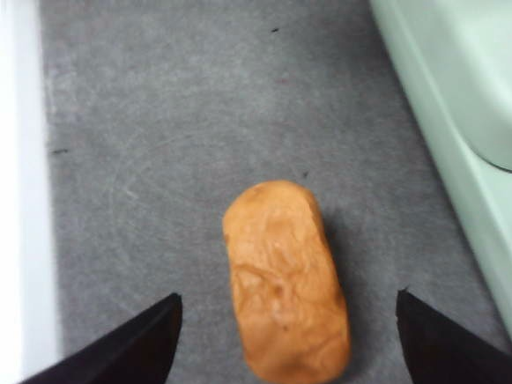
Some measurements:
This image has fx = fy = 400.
the potato at (288,301) lateral offset from the fingertips ... 0.1 centimeters to the left
forward TCP travel left to the potato at (288,301) ... 3.2 centimeters
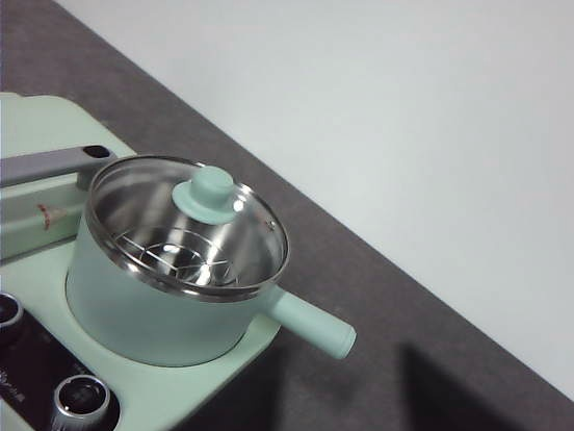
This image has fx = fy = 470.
the lid at (192,233) lateral offset from the fingertips ... 13.5 centimeters to the left
forward TCP travel left to the lid at (192,233) ... 29.9 centimeters
